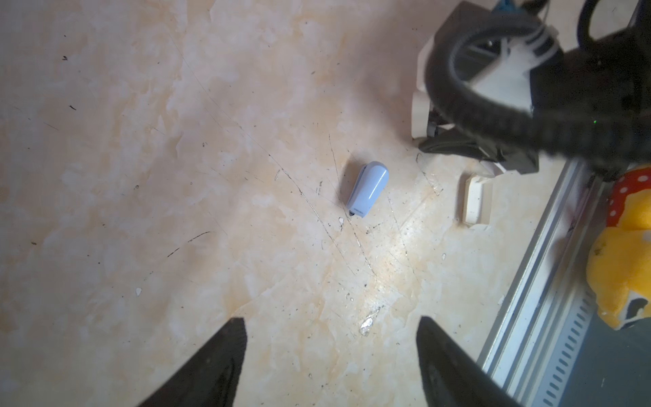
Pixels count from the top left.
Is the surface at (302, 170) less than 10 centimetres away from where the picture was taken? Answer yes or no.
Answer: No.
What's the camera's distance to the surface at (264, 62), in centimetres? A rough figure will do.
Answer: 27
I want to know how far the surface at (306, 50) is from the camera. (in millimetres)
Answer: 278
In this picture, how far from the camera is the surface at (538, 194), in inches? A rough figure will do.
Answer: 13
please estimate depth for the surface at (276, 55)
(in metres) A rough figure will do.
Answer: 0.27
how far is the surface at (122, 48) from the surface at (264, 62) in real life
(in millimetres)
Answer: 146
